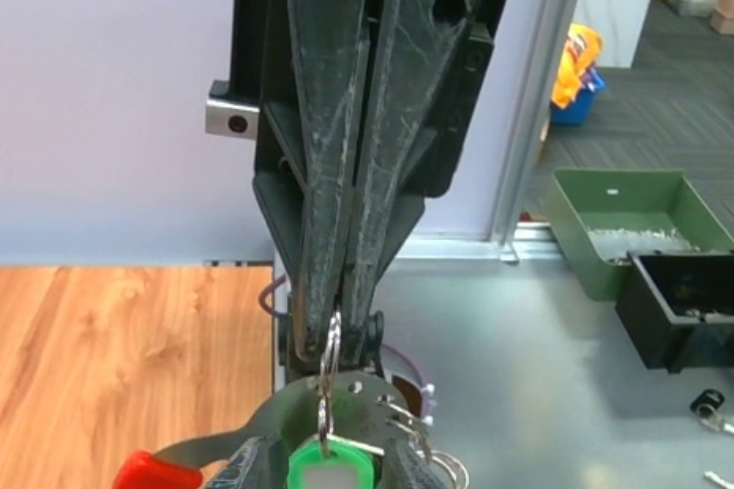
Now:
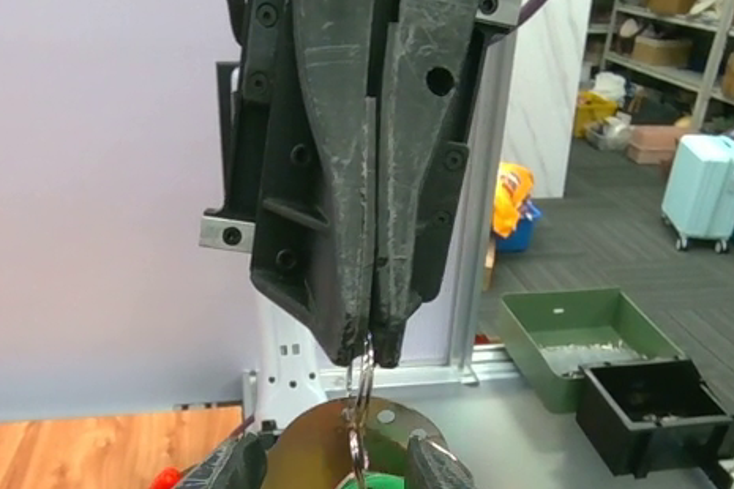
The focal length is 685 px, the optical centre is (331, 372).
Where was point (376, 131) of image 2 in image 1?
moved
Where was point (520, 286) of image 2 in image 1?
[572, 164]
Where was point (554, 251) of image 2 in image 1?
[613, 128]
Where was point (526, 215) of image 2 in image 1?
[588, 85]
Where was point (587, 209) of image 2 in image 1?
[656, 82]
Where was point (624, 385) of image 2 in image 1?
[671, 277]
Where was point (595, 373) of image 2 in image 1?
[643, 261]
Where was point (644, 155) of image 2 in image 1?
[729, 24]
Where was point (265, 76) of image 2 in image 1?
moved
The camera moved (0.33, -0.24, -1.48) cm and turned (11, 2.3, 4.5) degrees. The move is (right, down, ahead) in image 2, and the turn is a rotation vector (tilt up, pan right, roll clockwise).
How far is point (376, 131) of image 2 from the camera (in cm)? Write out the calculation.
Same point in image 1: it moved, so can't triangulate
Depth by eye ≈ 16.6 cm
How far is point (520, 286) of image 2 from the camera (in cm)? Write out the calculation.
Same point in image 1: (572, 164)
Lens distortion: small
With the camera's turn undone = (572, 164) rotated by (-11, -2.3, -4.5) degrees = (521, 287)
Parallax in x = 521 − 520 = 1 px, too small to triangulate
Depth by eye ≈ 312.3 cm
